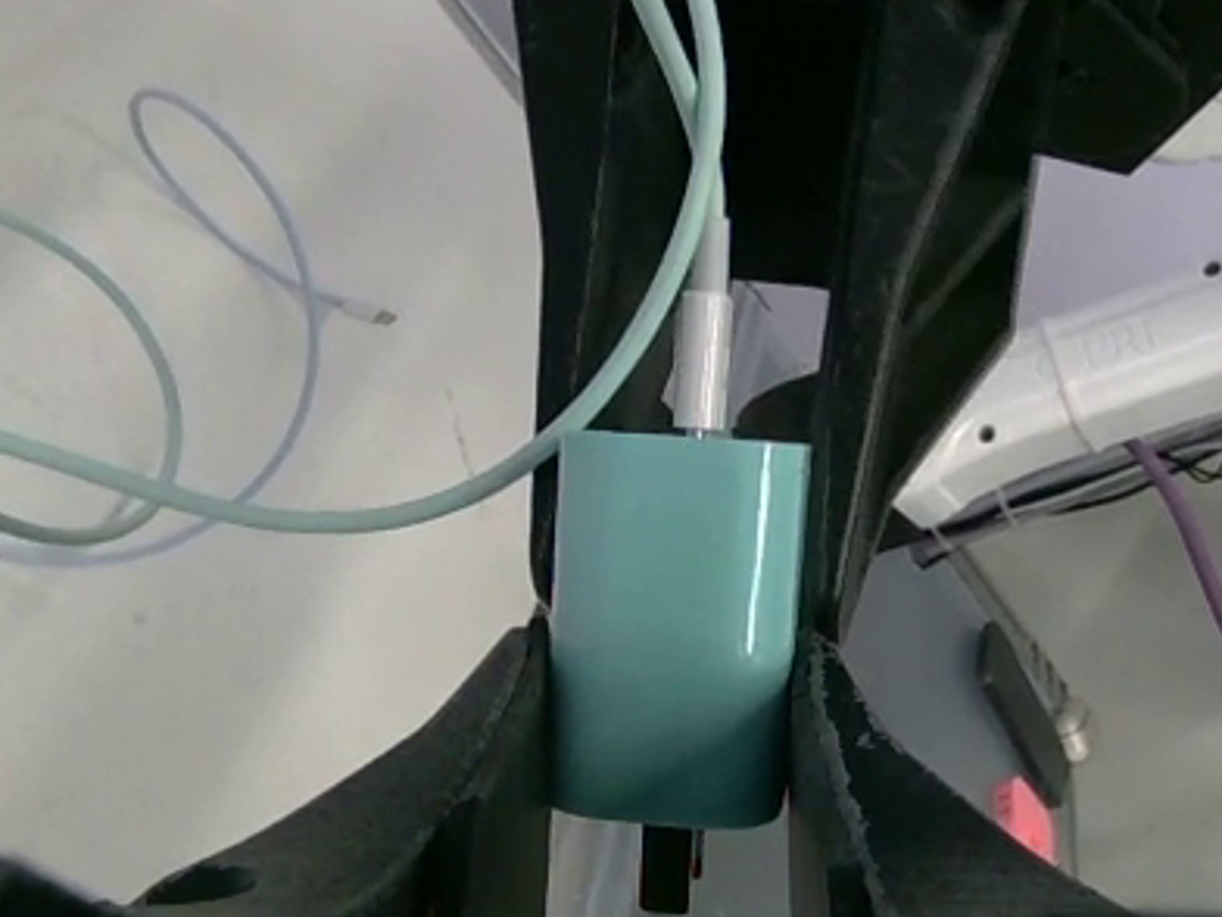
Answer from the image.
please estimate depth for the short white connector
Measure in cm. Answer: 14.0
please estimate depth for the dark prong
Measure in cm. Answer: 13.5
please estimate depth for the teal plug
Measure in cm. Answer: 12.8
width of the teal plug? Measure in cm. Answer: 2.6
What is the true length of the teal plug, not its size in pixels? Measure in cm. Answer: 4.1
